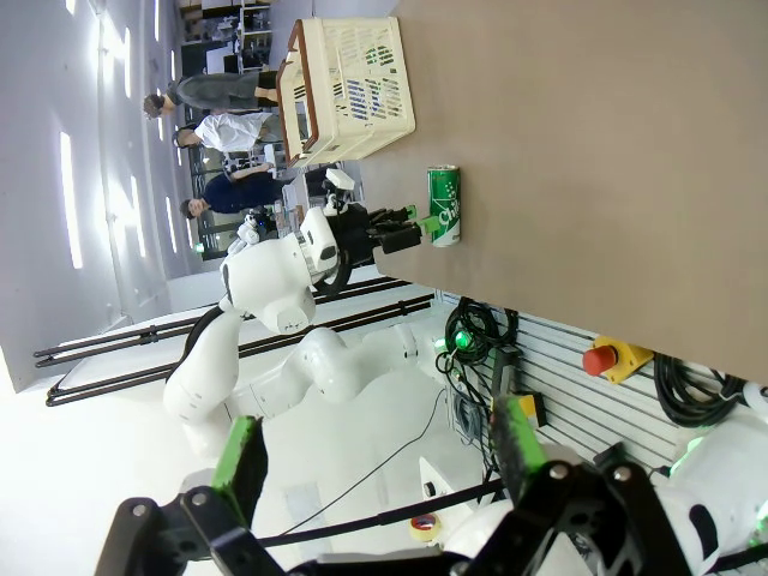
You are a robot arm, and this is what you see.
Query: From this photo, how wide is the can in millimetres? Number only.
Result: 51
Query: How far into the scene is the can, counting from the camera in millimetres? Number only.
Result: 709
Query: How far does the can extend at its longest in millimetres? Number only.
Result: 137
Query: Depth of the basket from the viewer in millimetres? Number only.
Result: 740
